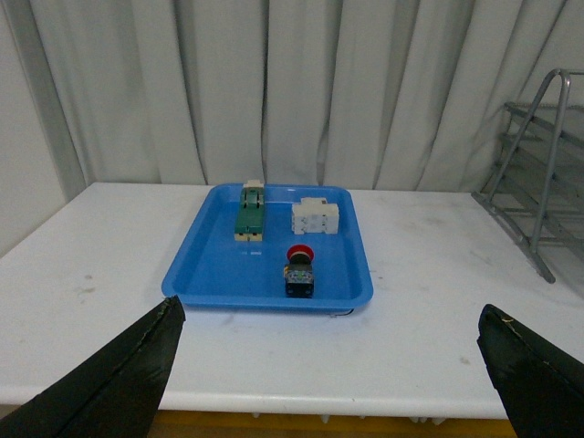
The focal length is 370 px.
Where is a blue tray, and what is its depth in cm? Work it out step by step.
Position in the image: (217, 271)
Edges: (183, 243), (363, 251)
Size in the image = √((363 − 183)² + (251 − 243)²) = 180 px
Real size ≈ 25.9 cm
Distance = focal length × real size / size in the image = 370 × 25.9 / 180 = 53.2 cm
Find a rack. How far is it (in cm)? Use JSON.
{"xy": [522, 173], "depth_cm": 63.2}
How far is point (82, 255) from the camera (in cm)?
55.2
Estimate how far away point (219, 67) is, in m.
0.62
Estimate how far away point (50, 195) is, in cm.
65.7
